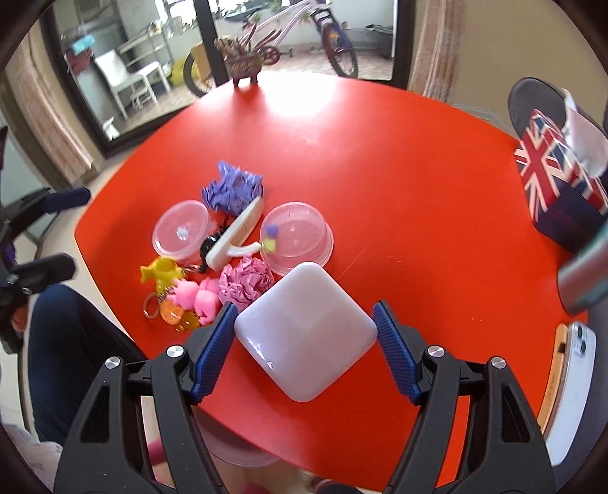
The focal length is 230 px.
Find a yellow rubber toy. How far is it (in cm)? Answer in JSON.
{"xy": [162, 274], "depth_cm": 16.8}
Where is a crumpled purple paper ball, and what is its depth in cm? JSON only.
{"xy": [234, 192], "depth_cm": 19.0}
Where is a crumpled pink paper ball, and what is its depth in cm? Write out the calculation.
Location: (247, 283)
Edge pixels: (220, 300), (265, 262)
Span in the image = √((265 − 220)² + (300 − 262)²) = 59 px
True span ≈ 4.1 cm
Distance from the camera = focal length × true span / span in the image = 230 × 4.1 / 59 = 16.0 cm
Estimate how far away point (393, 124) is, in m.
0.275
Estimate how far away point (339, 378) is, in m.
0.137
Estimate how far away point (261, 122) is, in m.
0.301
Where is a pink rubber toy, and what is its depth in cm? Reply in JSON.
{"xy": [198, 298], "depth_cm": 15.8}
